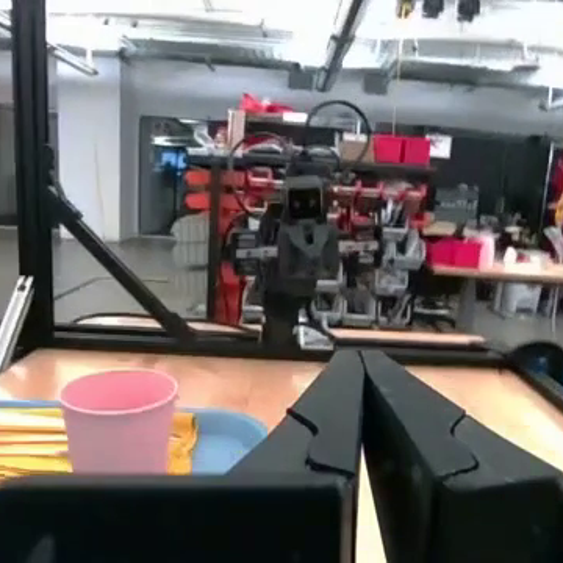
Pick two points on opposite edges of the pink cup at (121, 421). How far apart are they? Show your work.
Actual span ≈ 6.9 cm
Endpoints: (64, 421), (171, 421)
Apparent span = 171 - 64 = 107 px
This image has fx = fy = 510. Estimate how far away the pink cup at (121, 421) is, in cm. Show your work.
Depth = focal length · actual span / apparent span = 510 · 6.9 / 107 = 32.9 cm
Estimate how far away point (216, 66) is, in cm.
495.8
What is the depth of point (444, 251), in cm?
244.7
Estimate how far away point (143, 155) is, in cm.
498.9
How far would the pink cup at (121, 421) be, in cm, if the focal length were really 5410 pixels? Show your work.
Depth = focal length · actual span / apparent span = 5410 · 6.9 / 107 = 348.9 cm
